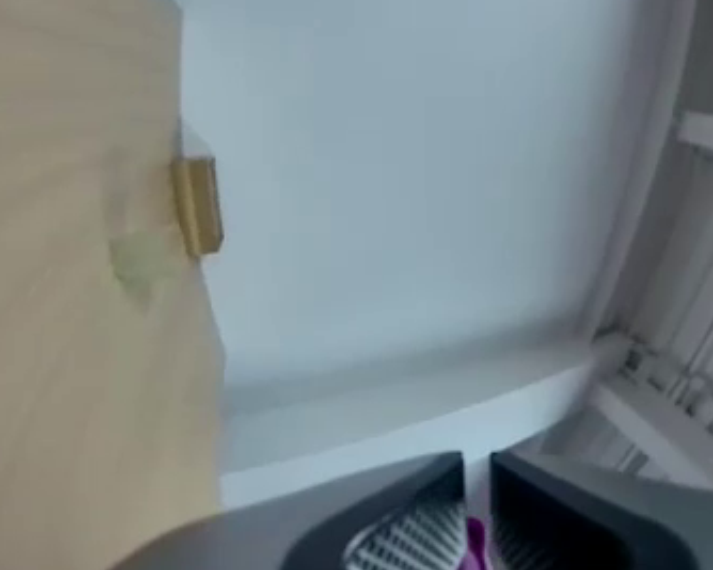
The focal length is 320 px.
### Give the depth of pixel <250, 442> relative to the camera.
The camera is 109.1cm from pixel <250, 442>.

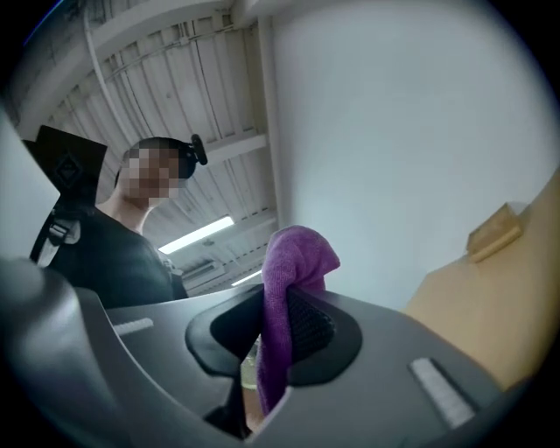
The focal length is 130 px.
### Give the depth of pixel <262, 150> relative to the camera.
The camera is 159.6cm from pixel <262, 150>.

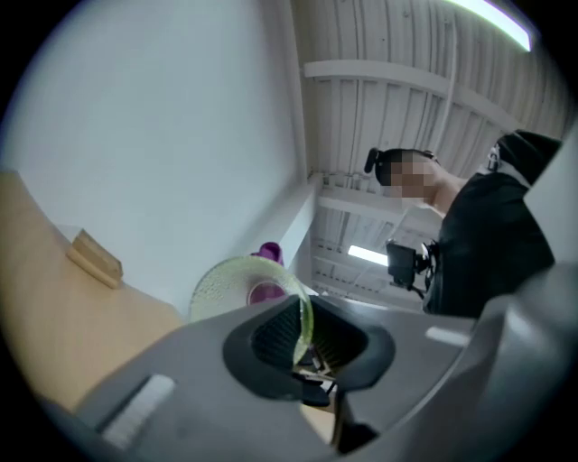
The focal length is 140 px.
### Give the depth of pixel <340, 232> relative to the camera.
The camera is 251.4cm from pixel <340, 232>.

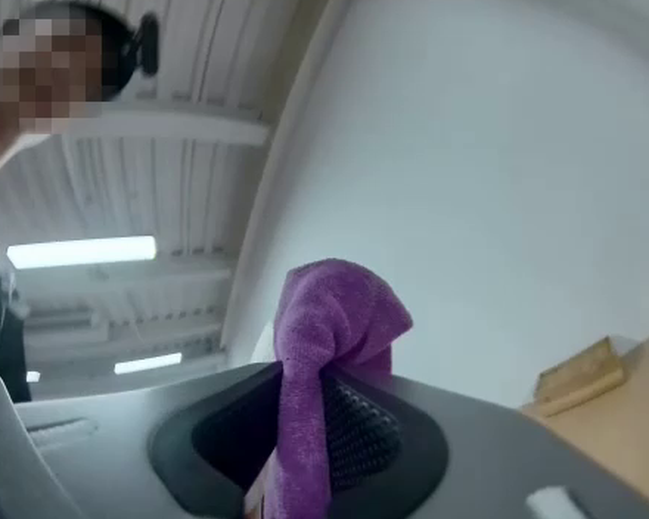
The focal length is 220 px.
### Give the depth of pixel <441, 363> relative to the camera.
The camera is 70.4cm from pixel <441, 363>.

